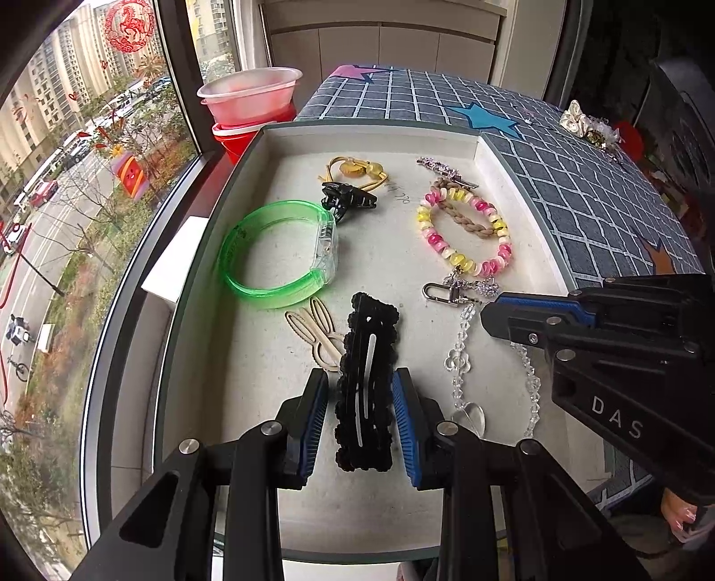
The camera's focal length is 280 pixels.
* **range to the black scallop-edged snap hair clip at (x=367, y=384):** 120 millimetres
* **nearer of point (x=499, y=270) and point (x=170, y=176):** point (x=499, y=270)
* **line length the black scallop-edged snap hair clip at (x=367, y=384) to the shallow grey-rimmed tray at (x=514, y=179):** 178 millimetres
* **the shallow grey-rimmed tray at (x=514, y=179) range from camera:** 168 millimetres
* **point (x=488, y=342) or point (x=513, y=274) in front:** point (x=488, y=342)
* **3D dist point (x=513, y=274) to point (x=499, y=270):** 15 millimetres
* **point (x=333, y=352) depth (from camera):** 135 millimetres
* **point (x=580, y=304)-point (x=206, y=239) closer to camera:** point (x=580, y=304)
